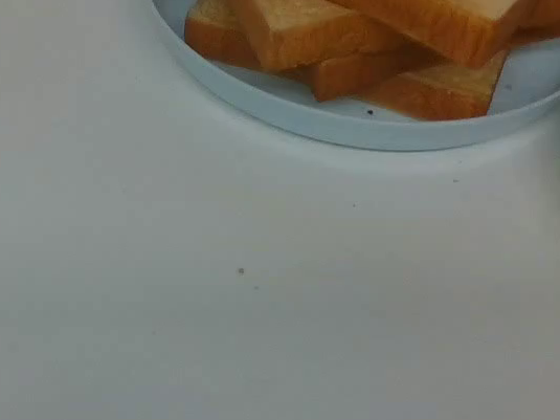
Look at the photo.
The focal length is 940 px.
Query: How long would a straight line from the light-blue plate near (265, 96) to the spot at pixel (462, 184) be? In mm, please. Digits only.
Result: 77
Query: How far is the spot at pixel (202, 32) from me, looking through this camera? In mm, please. Digits only.
Result: 359
Query: What's the camera's distance to the light-blue plate near (265, 96)? In mm, please. Digits only.
Result: 342
Query: Guess how far the spot at pixel (320, 289) is from the lens. In mm, please. Digits only.
Result: 299
Query: From where this photo was taken, how far away is the spot at pixel (223, 331)? In mm, please. Digits only.
Result: 282
